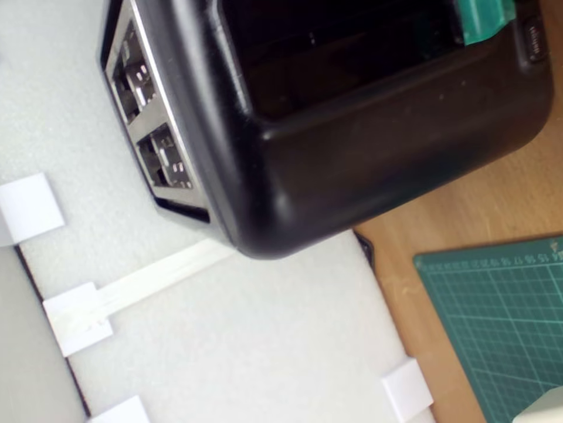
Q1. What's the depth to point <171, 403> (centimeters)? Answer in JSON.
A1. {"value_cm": 50.0}

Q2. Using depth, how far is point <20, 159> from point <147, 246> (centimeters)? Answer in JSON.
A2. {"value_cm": 17.3}

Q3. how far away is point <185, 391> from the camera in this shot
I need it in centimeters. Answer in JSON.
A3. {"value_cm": 50.7}

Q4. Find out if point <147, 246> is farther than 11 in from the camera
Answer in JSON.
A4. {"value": true}

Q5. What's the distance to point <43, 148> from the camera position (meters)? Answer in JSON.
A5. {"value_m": 0.500}

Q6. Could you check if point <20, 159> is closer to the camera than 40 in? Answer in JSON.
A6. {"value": true}

